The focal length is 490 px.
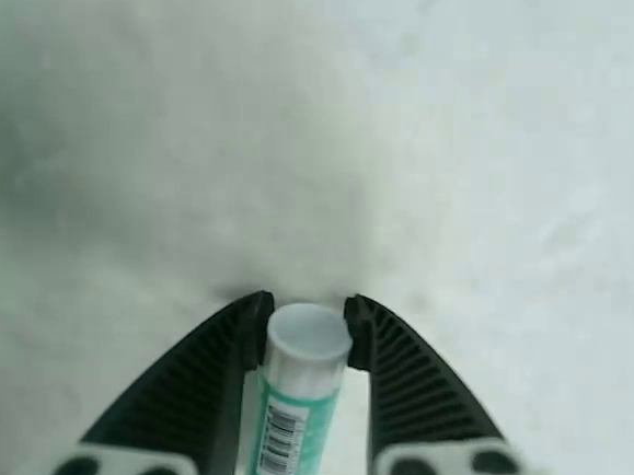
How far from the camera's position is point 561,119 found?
12.3 centimetres

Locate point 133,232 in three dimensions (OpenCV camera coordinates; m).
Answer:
(-0.052, -0.001, 0.140)

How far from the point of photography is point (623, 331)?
149 millimetres

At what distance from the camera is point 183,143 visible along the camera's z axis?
0.13 metres

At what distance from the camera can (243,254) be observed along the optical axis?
0.466 ft

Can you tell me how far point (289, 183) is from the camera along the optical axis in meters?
0.13

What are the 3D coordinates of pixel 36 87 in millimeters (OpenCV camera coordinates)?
(-69, -37, 123)

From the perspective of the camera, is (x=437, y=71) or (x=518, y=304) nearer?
(x=437, y=71)

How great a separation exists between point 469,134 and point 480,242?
1.23 inches

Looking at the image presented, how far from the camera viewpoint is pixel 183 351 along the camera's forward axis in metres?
0.11

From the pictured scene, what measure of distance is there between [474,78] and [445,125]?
1.3 centimetres

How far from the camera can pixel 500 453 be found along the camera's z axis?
0.256 ft

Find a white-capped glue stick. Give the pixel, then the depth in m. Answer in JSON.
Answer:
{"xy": [295, 414], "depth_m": 0.132}

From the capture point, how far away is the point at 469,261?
141 mm

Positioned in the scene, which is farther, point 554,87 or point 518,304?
point 518,304

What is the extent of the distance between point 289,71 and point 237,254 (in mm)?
53

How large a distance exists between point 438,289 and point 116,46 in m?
0.11
